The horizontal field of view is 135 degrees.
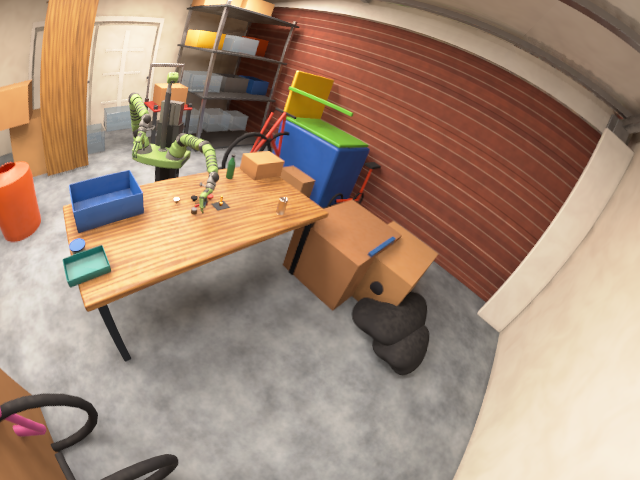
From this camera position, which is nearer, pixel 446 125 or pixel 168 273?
pixel 168 273

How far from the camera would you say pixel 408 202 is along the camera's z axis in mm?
3812

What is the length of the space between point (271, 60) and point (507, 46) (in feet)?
11.972

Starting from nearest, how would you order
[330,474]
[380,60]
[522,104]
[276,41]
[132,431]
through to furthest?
[132,431] < [330,474] < [522,104] < [380,60] < [276,41]

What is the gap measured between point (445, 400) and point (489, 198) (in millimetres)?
2489

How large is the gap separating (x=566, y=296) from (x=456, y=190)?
198.5 cm

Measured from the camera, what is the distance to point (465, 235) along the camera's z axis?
339.2 centimetres

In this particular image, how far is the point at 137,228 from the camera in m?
1.417

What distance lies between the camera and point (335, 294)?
2390mm

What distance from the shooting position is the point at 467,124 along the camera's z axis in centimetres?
292.8

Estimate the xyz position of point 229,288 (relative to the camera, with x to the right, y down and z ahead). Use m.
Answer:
(-0.797, 0.427, 2.286)

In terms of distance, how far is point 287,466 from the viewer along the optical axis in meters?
1.288

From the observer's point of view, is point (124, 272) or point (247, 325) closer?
point (124, 272)

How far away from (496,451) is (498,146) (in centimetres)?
323.7

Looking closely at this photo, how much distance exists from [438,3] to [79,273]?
13.790ft

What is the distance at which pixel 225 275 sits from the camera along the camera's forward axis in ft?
7.818

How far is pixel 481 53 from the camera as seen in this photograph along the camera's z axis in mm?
2386

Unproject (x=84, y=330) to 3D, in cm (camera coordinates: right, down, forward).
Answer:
(-176.1, 67.7, 141.9)

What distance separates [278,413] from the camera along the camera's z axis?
157.4 cm

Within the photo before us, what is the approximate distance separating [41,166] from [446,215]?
19.150 feet

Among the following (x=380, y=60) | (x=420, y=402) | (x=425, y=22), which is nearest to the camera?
(x=420, y=402)

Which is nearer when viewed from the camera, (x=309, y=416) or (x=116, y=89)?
(x=309, y=416)

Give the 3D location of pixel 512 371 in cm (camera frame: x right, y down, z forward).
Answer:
(185.9, 127.0, 195.6)
